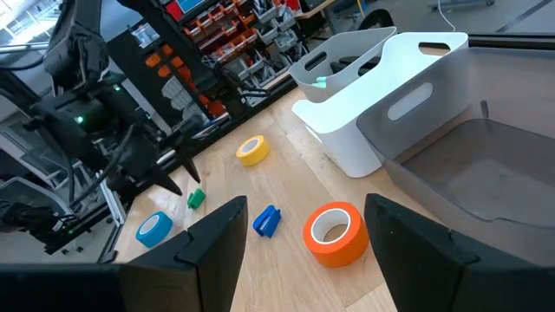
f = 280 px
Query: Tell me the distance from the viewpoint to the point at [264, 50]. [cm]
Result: About 230.2 cm.
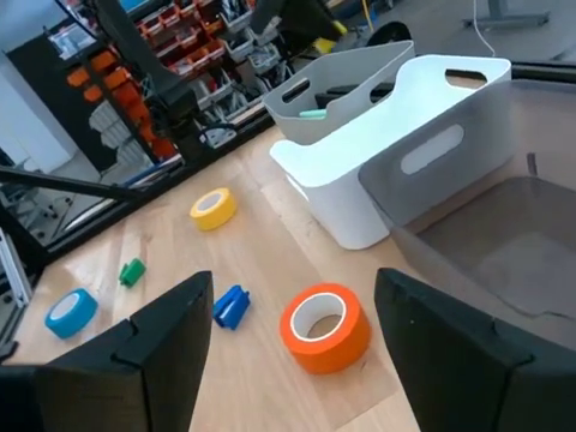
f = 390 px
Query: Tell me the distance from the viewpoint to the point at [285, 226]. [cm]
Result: About 44.1 cm.
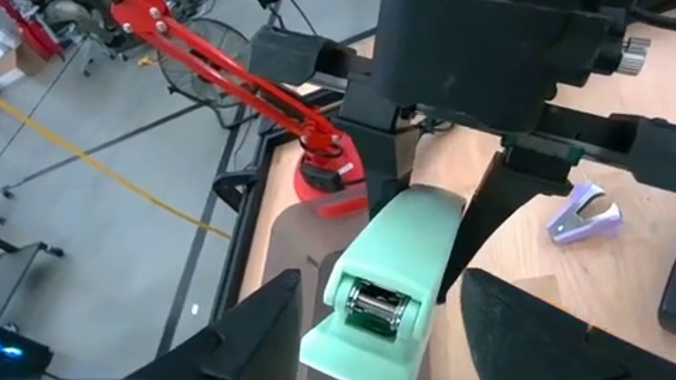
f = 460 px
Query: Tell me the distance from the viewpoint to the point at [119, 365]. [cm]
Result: About 191.0 cm.
